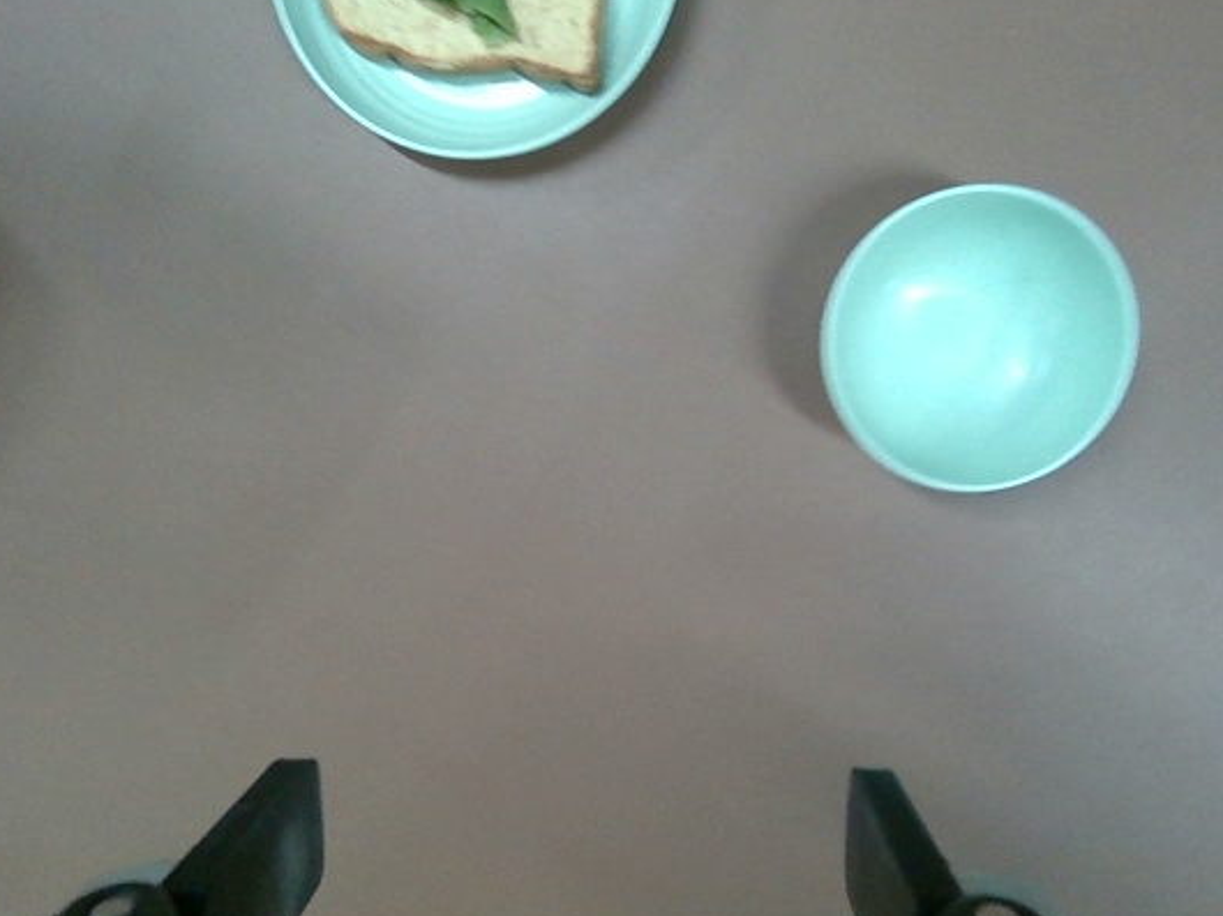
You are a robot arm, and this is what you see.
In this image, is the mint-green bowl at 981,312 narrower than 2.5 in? Nope.
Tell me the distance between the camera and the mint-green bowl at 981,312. 17.4 in.
